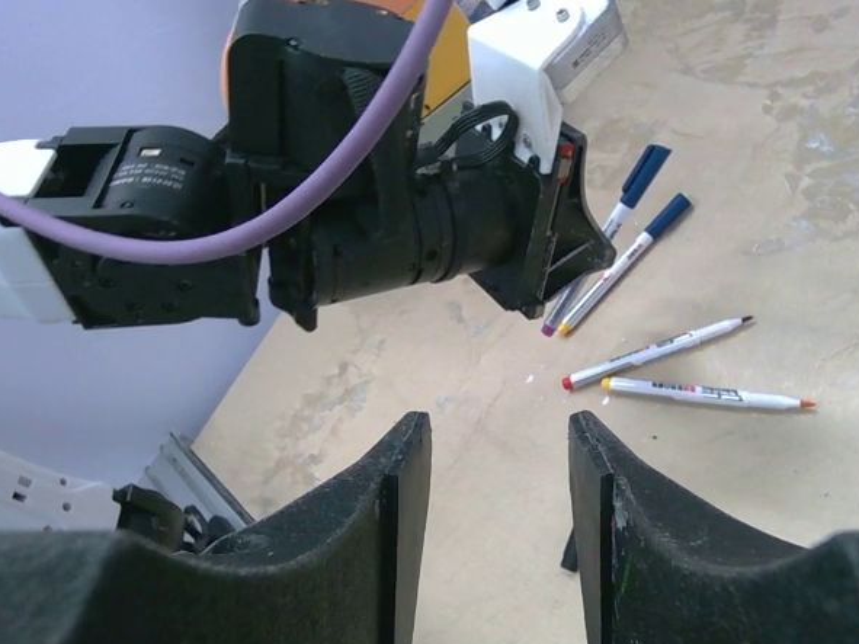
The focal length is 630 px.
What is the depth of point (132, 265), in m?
0.235
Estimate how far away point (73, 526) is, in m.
0.414
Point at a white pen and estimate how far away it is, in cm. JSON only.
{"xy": [701, 335], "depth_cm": 40.8}
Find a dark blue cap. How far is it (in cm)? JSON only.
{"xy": [680, 204], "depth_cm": 47.2}
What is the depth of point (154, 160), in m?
0.246
